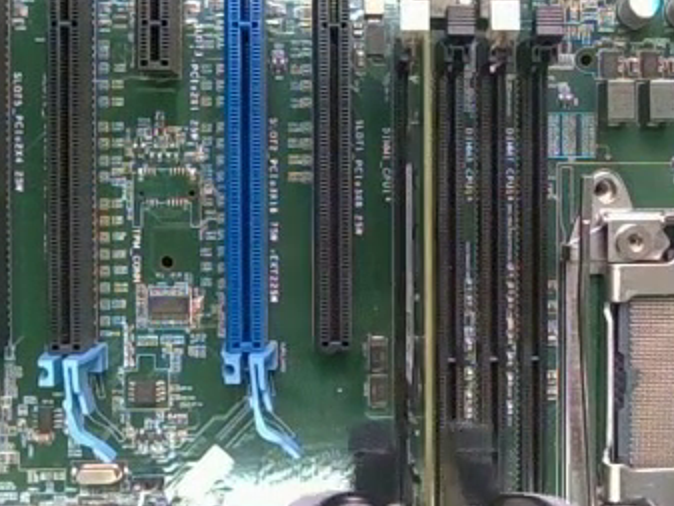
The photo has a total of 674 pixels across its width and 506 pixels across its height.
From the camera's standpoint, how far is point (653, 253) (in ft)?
0.628

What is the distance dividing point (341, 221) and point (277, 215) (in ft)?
0.052

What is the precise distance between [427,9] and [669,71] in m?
0.067

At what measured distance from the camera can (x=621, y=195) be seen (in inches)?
7.59

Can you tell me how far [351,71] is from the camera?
189mm

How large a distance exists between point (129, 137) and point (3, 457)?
0.083 meters

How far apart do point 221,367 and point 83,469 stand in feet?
0.133

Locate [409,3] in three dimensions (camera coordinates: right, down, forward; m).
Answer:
(0.016, -0.056, 0.171)

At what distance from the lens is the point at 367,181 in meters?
0.192

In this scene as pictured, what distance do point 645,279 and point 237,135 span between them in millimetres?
104

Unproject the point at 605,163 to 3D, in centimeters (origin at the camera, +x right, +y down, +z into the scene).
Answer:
(6.7, -2.3, 19.3)

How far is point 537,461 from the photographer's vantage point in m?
0.197

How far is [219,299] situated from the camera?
0.195 meters

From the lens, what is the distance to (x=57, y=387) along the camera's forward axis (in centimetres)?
19.6

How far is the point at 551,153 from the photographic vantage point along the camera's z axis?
19.3cm

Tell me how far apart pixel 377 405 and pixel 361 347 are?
1.5 centimetres

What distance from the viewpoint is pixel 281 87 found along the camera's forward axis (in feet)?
0.624

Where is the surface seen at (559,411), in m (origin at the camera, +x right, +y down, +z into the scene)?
(0.055, 0.039, 0.197)
